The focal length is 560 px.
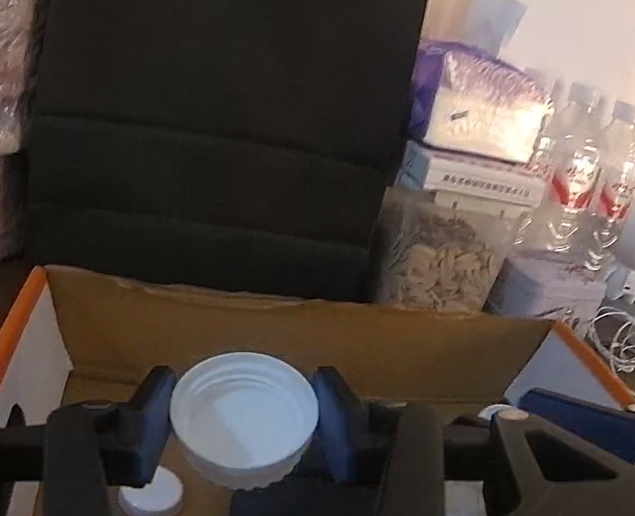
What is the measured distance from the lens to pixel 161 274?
0.406 metres

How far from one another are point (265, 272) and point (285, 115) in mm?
119

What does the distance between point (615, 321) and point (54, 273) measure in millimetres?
532

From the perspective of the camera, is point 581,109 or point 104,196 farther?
point 581,109

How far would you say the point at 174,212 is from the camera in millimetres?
389

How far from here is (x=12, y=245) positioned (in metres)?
0.398

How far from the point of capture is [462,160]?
370 millimetres

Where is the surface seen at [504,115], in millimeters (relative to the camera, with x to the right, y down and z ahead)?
(138, -101, 380)

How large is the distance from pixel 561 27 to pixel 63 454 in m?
0.576

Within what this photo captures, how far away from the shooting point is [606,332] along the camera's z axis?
50.9 centimetres

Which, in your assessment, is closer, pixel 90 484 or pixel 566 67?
pixel 90 484

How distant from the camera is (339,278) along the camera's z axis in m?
0.431

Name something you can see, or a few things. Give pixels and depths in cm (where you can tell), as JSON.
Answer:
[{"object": "wide white cap", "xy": [242, 428]}, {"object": "open cardboard box", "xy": [295, 341], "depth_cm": 31.9}, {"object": "small white cap", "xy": [151, 496]}]

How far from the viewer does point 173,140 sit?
1.206 ft

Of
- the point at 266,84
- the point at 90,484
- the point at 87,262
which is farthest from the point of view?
the point at 87,262

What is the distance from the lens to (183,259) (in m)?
0.404

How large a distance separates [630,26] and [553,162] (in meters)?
0.199

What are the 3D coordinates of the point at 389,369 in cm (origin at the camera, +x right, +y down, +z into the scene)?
(4.6, 6.9, 34.3)
